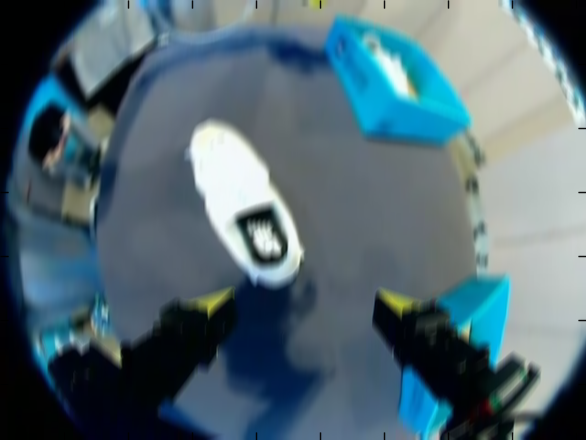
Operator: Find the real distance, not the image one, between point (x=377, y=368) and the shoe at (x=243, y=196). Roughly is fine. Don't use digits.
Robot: seventeen inches
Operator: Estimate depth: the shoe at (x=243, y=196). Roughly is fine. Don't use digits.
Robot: eight inches
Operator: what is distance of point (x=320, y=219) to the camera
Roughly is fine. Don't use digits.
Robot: thirteen inches
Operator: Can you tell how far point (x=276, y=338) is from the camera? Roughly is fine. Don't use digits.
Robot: eleven inches
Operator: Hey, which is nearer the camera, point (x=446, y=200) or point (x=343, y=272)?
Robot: point (x=343, y=272)
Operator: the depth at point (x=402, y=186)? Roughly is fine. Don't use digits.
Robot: fifteen inches
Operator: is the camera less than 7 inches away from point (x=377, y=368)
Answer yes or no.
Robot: no
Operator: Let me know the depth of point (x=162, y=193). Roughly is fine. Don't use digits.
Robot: eleven inches
